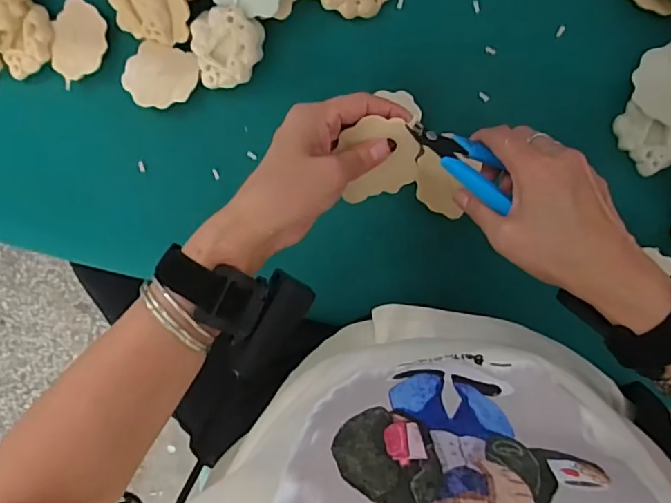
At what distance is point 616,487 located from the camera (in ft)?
0.598

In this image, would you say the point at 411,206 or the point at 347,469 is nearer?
the point at 347,469

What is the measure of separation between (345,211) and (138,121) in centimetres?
19.8

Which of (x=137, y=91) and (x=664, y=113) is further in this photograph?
(x=137, y=91)

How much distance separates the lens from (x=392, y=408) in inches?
8.95

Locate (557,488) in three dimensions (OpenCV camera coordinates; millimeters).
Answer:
(77, 81, 181)

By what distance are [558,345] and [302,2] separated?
34.8 cm

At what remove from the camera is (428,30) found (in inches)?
16.99

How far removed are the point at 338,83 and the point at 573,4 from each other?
0.668 feet

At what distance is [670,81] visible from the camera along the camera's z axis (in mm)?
392

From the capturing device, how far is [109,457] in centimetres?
29.9

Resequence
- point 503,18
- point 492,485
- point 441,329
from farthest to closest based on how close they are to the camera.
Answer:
point 503,18 > point 441,329 > point 492,485

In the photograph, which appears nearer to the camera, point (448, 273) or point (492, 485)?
point (492, 485)

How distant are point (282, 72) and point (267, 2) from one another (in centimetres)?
5.6

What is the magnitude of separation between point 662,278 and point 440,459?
0.593ft

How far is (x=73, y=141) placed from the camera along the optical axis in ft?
1.578

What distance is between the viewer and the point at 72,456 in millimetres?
290

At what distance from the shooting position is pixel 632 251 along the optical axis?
29.0 cm

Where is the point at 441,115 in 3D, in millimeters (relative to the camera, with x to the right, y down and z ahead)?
(91, -116, 436)

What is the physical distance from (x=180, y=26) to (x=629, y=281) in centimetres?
38.8

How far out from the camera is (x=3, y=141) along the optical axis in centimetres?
49.5

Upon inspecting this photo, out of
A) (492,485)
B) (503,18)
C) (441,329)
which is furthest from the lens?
(503,18)

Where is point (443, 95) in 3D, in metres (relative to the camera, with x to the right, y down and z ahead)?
(0.093, -0.133, 0.436)
